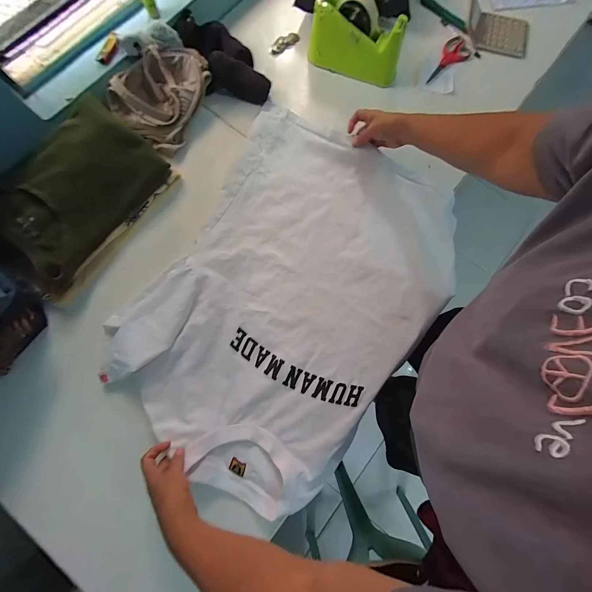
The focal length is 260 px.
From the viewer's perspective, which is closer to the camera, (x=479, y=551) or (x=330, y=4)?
(x=479, y=551)

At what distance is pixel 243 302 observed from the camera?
1.663 feet

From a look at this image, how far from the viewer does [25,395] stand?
464mm

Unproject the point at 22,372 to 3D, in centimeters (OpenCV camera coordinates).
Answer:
(-49.1, 13.8, 47.0)

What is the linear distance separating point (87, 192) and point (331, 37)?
0.58 metres

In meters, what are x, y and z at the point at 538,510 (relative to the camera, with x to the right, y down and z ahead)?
(0.133, 0.117, 0.143)

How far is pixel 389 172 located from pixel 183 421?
626mm

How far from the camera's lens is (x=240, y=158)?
54.7cm

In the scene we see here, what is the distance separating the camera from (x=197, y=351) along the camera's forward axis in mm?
476

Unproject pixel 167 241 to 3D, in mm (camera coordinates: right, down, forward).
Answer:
(-254, -109, 518)

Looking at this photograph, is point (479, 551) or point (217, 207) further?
point (217, 207)

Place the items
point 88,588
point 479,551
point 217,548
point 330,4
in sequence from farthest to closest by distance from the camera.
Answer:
point 330,4 → point 88,588 → point 217,548 → point 479,551

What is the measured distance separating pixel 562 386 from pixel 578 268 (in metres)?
0.10

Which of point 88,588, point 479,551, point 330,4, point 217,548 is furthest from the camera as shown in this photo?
point 330,4

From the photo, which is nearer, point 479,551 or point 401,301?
point 479,551

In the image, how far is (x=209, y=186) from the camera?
0.54 m

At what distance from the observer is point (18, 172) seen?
462mm

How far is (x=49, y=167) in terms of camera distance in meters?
0.46

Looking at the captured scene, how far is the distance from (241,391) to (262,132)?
53.0cm

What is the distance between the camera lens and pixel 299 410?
478 millimetres

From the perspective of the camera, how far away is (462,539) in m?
0.16

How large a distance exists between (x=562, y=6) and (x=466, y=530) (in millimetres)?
1147

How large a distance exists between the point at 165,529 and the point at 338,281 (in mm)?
444
